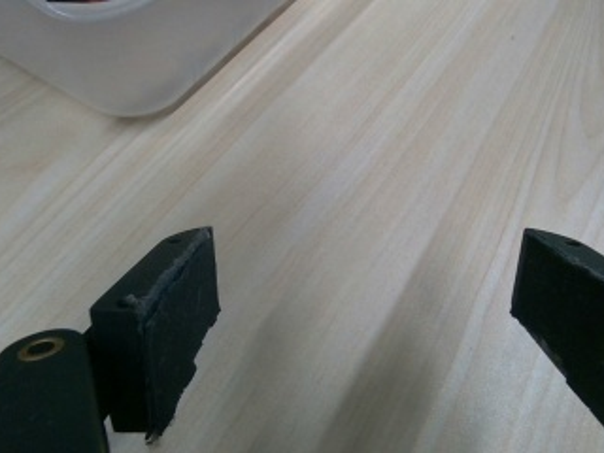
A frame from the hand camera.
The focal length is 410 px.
Question: how far apart the point at <597, 46> and the point at <546, 416>
[1] 367 millimeters
[2] 127 millimeters
[3] 258 millimeters
[4] 181 millimeters
Answer: [4] 181 millimeters

Question: Tell me how far into the scene the point at <597, 46> sits, measured from the camera.
[1] 405 millimeters
[2] 193 millimeters
Answer: [2] 193 millimeters

Question: What is the true 3D distance from the point at <155, 95> to the point at <582, 204>?
[1] 240 millimeters
[2] 166 millimeters
Answer: [2] 166 millimeters

